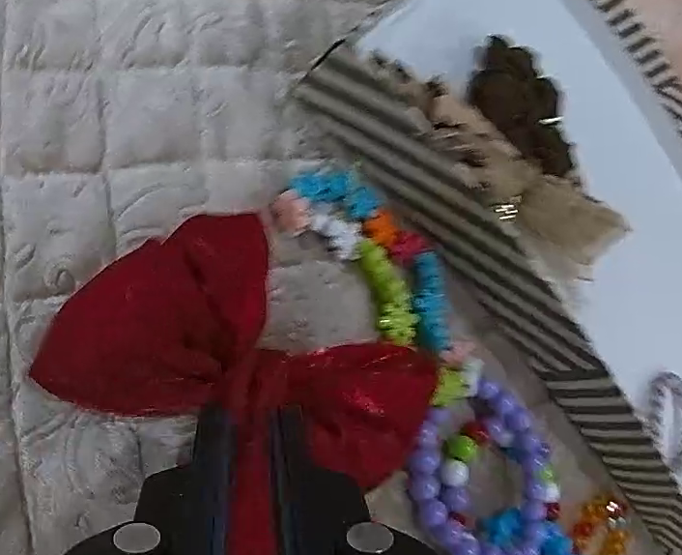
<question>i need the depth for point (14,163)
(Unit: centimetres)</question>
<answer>That's 14 centimetres.</answer>
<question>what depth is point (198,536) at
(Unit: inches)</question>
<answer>It's 3 inches away.</answer>
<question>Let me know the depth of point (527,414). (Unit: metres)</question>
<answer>Roughly 0.23 metres from the viewpoint.</answer>
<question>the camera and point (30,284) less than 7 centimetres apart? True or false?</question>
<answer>false</answer>
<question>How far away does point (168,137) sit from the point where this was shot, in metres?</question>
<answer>It's roughly 0.17 metres from the lens.</answer>
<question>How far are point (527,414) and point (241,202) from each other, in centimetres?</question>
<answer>Around 14 centimetres, point to point.</answer>
